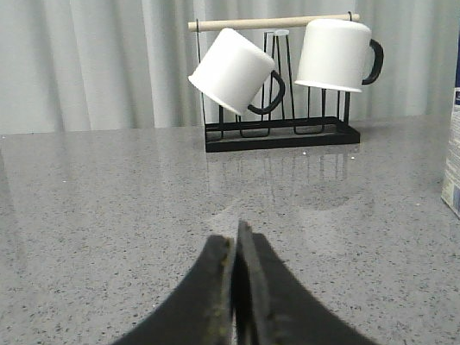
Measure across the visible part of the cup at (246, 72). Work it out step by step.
Real size ≈ 8.8 cm
Opposite edges: (222, 106), (262, 50)
Size in the image = √((262 − 222)² + (106 − 50)²) = 69 px
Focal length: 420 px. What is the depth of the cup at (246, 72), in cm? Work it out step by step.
Depth = focal length × real size / size in the image = 420 × 8.8 / 69 = 53.6 cm
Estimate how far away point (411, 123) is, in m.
0.731
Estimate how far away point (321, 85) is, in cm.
55.8
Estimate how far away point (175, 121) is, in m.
0.795
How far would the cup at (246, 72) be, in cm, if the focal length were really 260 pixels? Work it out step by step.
Depth = focal length × real size / size in the image = 260 × 8.8 / 69 = 33.2 cm
